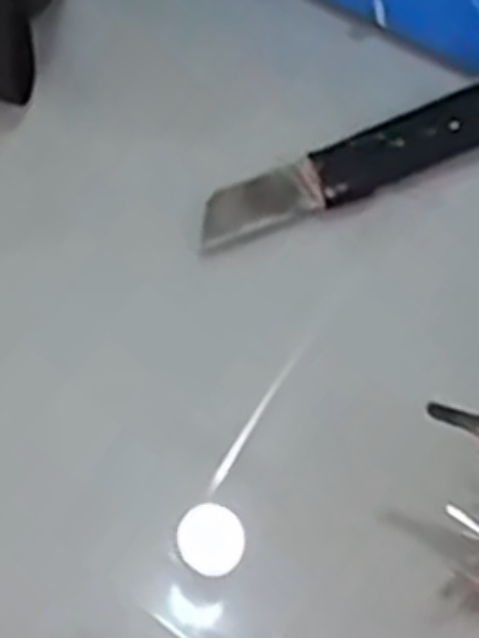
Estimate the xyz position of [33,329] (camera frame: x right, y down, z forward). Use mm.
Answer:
(-64, 3, 369)

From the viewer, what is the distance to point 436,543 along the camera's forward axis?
0.35 metres

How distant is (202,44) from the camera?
1.382 feet

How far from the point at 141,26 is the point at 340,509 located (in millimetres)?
182

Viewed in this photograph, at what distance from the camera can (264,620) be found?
337 mm

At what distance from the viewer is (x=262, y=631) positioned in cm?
33.6

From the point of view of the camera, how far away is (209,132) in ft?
1.34

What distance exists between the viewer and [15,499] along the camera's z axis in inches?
13.61

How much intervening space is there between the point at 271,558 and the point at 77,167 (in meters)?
0.14

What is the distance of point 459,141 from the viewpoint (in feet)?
1.32

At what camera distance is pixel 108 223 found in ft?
1.27

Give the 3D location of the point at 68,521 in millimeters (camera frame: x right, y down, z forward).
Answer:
(-49, 58, 344)

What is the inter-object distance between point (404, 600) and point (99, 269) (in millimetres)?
134

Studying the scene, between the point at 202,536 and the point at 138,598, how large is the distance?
0.083 ft

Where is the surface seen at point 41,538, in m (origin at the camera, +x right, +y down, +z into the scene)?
(-0.057, 0.062, 0.341)

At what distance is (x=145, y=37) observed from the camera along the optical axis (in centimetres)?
41.5
